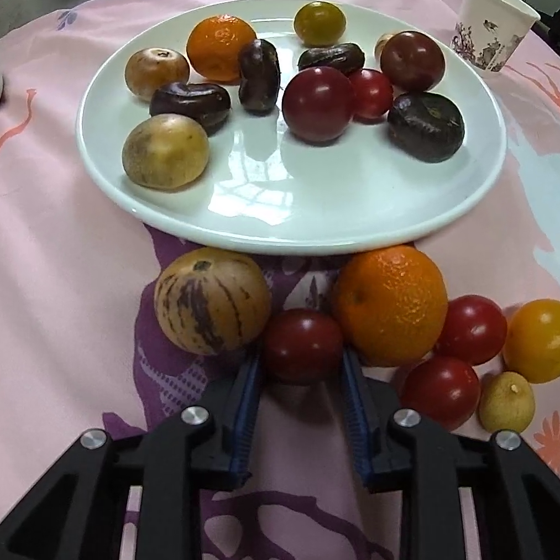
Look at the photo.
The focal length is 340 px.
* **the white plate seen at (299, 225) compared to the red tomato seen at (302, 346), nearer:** the red tomato
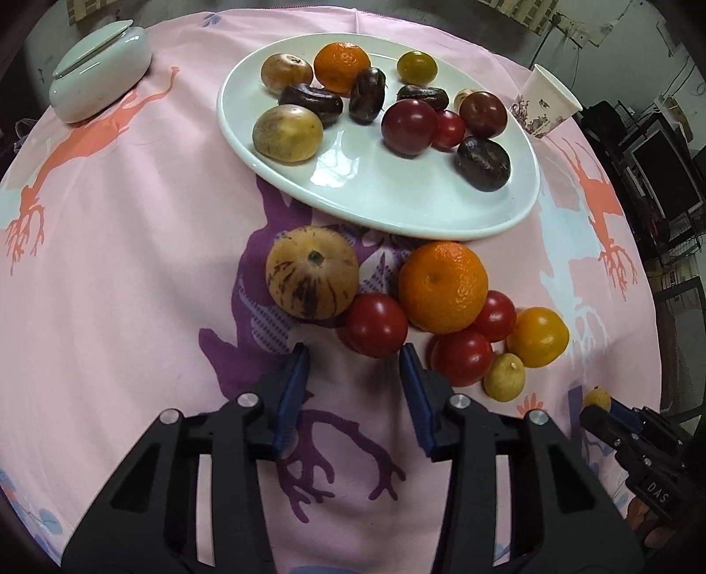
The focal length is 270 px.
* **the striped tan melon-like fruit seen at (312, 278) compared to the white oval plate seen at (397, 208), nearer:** the striped tan melon-like fruit
